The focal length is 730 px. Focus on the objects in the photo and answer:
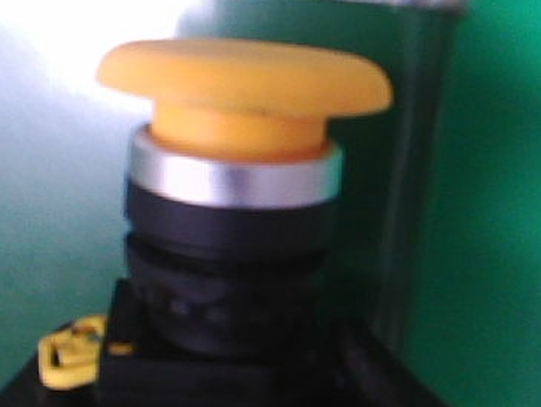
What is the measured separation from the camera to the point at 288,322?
97 millimetres

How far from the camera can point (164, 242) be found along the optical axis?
0.092m

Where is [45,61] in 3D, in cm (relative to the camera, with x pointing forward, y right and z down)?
(13.8, -4.3, -2.7)

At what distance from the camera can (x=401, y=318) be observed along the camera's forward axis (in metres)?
0.148

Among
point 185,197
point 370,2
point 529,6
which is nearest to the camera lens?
point 185,197

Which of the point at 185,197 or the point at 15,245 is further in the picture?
the point at 15,245

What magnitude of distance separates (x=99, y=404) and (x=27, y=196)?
0.061 m

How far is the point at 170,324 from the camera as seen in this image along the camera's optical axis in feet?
0.308

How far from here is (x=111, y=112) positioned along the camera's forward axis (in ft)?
0.458

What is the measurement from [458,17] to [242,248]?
7.7 cm

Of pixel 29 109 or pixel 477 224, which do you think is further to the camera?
pixel 477 224

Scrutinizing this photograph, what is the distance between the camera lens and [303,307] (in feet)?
0.325

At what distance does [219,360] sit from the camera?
93mm

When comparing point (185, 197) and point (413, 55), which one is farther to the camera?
point (413, 55)

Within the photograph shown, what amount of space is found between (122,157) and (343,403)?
67 mm

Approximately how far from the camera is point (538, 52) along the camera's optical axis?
0.208 metres

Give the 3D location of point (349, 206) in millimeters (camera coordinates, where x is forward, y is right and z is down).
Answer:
(143, 15, 1)

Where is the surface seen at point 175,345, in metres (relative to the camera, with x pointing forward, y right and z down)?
(0.095, -0.012, 0.018)

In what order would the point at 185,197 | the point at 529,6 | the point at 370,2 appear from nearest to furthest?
the point at 185,197
the point at 370,2
the point at 529,6

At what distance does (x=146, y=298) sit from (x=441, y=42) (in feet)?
0.259

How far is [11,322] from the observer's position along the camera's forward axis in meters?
0.144
